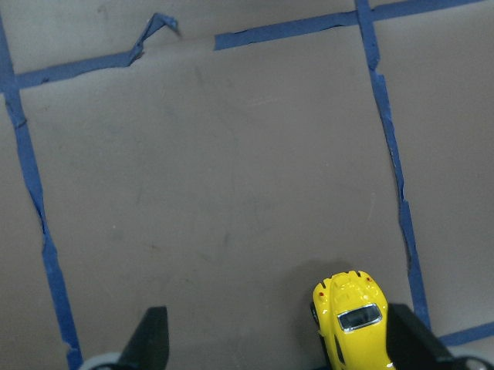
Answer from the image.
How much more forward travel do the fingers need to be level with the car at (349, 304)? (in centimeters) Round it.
6

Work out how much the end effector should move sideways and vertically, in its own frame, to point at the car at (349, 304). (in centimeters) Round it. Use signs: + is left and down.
-5, 2

